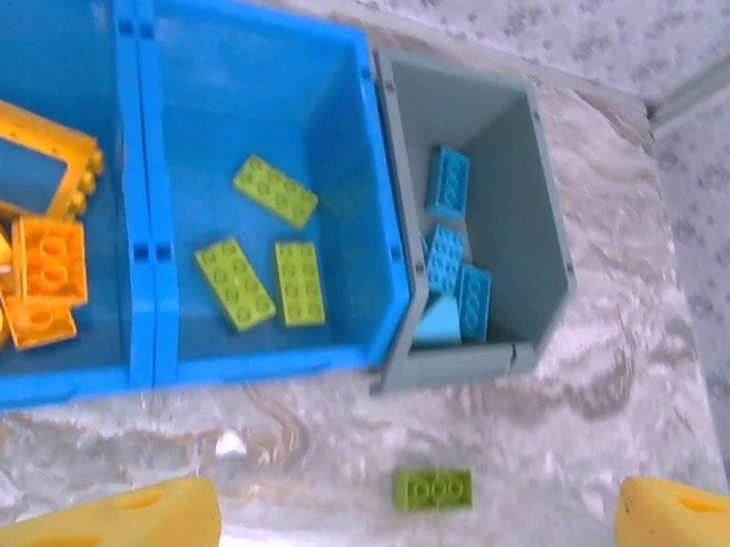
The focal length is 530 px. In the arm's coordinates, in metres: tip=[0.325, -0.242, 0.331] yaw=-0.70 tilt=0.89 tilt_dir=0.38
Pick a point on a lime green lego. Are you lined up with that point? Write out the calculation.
Lime green lego: at (282, 195)
Going straight down, the gripper lands at: (184, 487)
Gap right in the image ≈ 0.046 m
Gap up in the image ≈ 0.225 m
Image right, in the arm's axes = (cos(yaw), sin(yaw)) = (cos(-0.70), sin(-0.70)) = (0.765, -0.644)
Image up, in the arm's axes = (-sin(yaw), cos(yaw)) = (0.644, 0.765)
Move = gap right × image right + gap up × image up = 0.046 × (0.765, -0.644) + 0.225 × (0.644, 0.765) = (0.180, 0.143) m
Target = tip + move = (0.325, -0.242) + (0.180, 0.143) = (0.505, -0.099) m
Distance to move = √(0.180² + 0.143²) = 0.230 m
Lined up (within 0.02 m)? 0.230 ≥ 0.02, so no
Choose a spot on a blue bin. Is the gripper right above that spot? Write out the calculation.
Blue bin: at (243, 81)
Going straight down, the gripper lands at: (184, 487)
Gap right in the image ≈ -0.002 m
Gap up in the image ≈ 0.289 m
Image right, in the arm's axes = (cos(yaw), sin(yaw)) = (cos(-0.70), sin(-0.70)) = (0.765, -0.644)
Image up, in the arm's axes = (-sin(yaw), cos(yaw)) = (0.644, 0.765)
Move = gap right × image right + gap up × image up = -0.002 × (0.765, -0.644) + 0.289 × (0.644, 0.765) = (0.185, 0.222) m
Target = tip + move = (0.325, -0.242) + (0.185, 0.222) = (0.510, -0.020) m
Distance to move = √(0.185² + 0.222²) = 0.289 m
Lined up (within 0.02 m)? 0.289 ≥ 0.02, so no
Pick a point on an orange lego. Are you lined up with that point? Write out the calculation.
Orange lego: at (48, 264)
Going straight down, the gripper lands at: (184, 487)
Gap right in the image ≈ -0.095 m
Gap up in the image ≈ 0.122 m
Image right, in the arm's axes = (cos(yaw), sin(yaw)) = (cos(-0.70), sin(-0.70)) = (0.765, -0.644)
Image up, in the arm's axes = (-sin(yaw), cos(yaw)) = (0.644, 0.765)
Move = gap right × image right + gap up × image up = -0.095 × (0.765, -0.644) + 0.122 × (0.644, 0.765) = (0.006, 0.155) m
Target = tip + move = (0.325, -0.242) + (0.006, 0.155) = (0.331, -0.087) m
Distance to move = √(0.006² + 0.155²) = 0.155 m
Lined up (within 0.02 m)? 0.155 ≥ 0.02, so no
